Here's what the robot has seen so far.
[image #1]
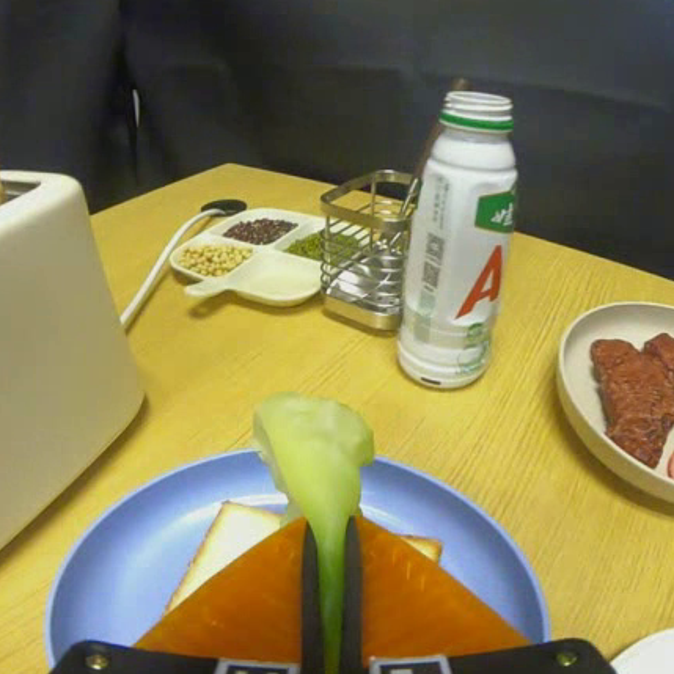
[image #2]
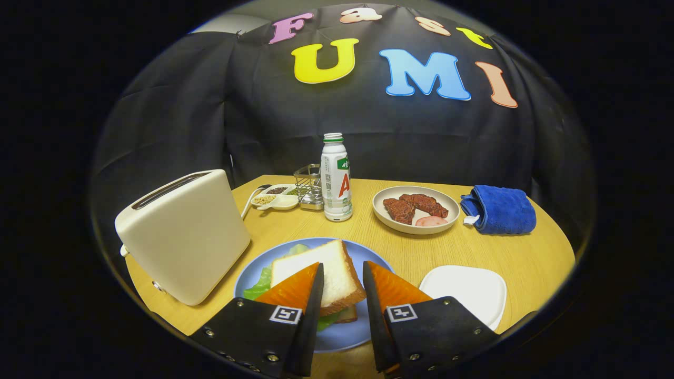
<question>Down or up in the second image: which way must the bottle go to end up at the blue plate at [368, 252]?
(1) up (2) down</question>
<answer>2</answer>
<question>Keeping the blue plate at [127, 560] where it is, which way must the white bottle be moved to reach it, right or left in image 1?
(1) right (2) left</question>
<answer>2</answer>
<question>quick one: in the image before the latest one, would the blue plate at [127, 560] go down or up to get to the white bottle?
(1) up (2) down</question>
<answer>1</answer>
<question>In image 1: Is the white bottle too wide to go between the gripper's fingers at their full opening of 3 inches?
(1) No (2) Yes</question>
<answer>1</answer>
